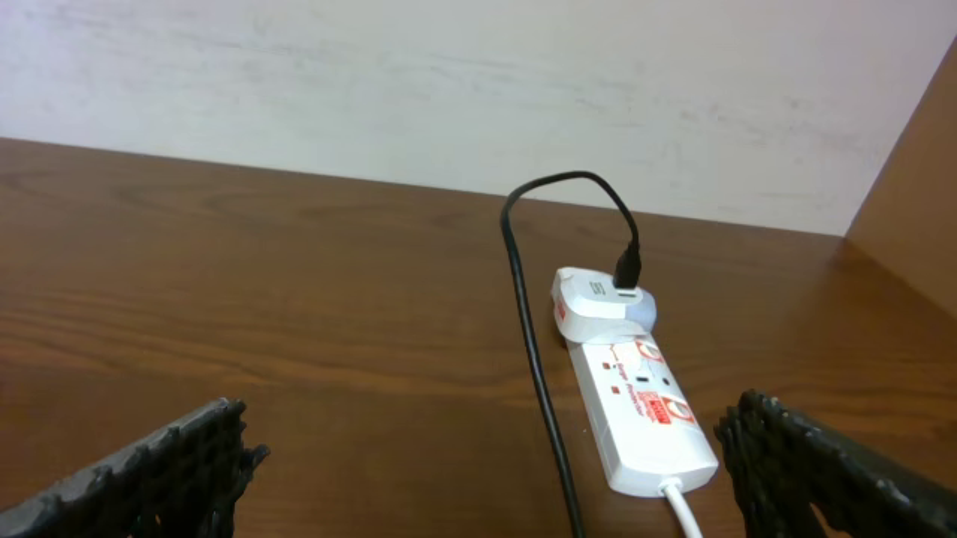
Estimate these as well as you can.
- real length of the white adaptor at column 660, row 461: 6.5 in
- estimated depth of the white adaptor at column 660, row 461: 10.6 in
